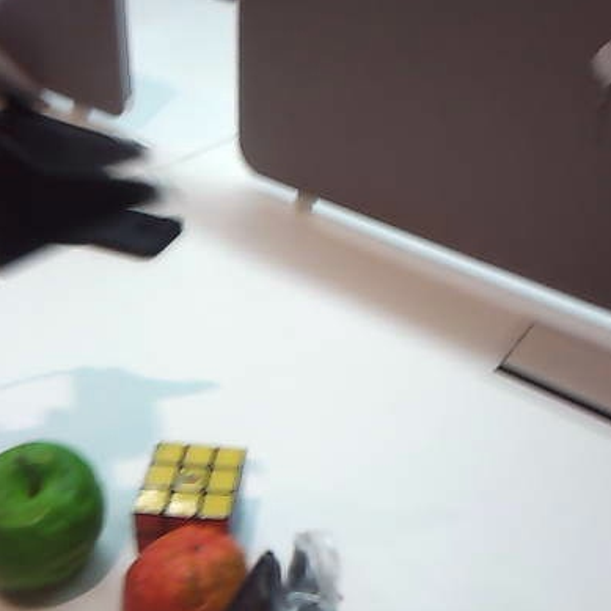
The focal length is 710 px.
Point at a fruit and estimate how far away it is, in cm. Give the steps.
Pixel: (33, 512)
Edge pixels: (11, 449), (56, 583)
Size in the image = sqrt((56 - 11)^2 + (583 - 449)^2) = 141 px
Actual size ≈ 8.2 cm
Depth = focal length * actual size / size in the image = 710 * 8.2 / 141 = 41.3 cm
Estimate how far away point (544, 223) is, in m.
0.694
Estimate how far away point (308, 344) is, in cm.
65.4
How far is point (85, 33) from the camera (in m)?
0.937
